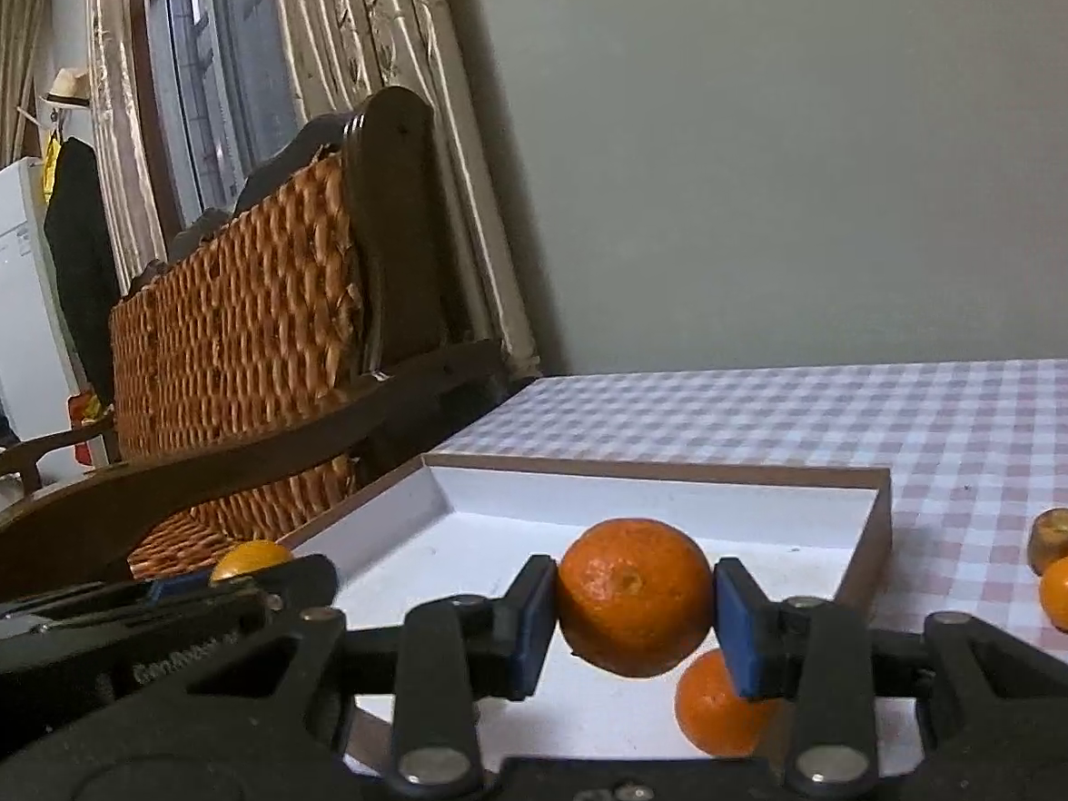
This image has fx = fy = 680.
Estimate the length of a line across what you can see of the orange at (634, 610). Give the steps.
Actual size ≈ 3.2 cm
Edges: (634, 519), (634, 677)
Size in pixels = 677 - 519 = 158 px
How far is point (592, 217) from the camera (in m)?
0.739
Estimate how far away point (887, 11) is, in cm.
48.2
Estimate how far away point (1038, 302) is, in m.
0.503
